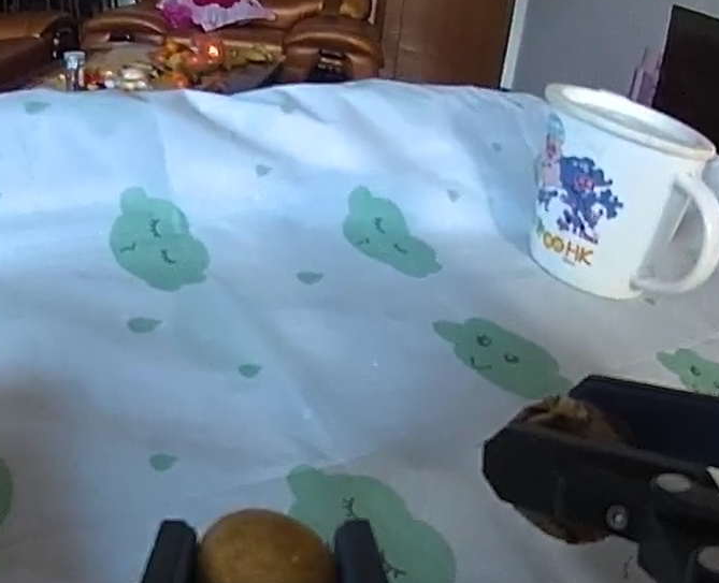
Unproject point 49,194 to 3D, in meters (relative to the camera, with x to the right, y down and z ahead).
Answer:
(-0.148, -0.050, 0.292)

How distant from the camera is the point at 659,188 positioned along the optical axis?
0.307m

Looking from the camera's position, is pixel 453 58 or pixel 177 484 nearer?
pixel 177 484

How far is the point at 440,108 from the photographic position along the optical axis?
41.1cm

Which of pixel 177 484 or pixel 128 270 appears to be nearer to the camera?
pixel 177 484

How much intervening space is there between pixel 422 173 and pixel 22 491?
283 millimetres

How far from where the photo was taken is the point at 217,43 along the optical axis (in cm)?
200.1

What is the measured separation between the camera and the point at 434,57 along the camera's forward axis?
4104mm

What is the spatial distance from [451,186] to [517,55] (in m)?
4.126

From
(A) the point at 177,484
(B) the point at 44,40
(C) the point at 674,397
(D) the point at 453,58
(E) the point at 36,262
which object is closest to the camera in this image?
(C) the point at 674,397

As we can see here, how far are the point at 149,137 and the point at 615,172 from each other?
235 mm

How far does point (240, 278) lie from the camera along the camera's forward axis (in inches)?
11.62

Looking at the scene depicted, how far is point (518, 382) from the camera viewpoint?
0.257m

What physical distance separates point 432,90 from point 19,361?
315 mm

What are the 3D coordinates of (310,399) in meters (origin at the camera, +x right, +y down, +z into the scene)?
(-0.017, 0.038, 0.229)

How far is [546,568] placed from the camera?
0.180 meters

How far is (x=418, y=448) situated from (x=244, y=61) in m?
2.186

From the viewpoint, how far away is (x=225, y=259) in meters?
0.308

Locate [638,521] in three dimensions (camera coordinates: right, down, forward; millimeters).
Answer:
(56, 42, 114)

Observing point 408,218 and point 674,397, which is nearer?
point 674,397

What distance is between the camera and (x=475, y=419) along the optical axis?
0.234m

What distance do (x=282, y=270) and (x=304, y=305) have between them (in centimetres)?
3.3

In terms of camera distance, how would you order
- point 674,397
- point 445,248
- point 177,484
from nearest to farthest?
1. point 674,397
2. point 177,484
3. point 445,248
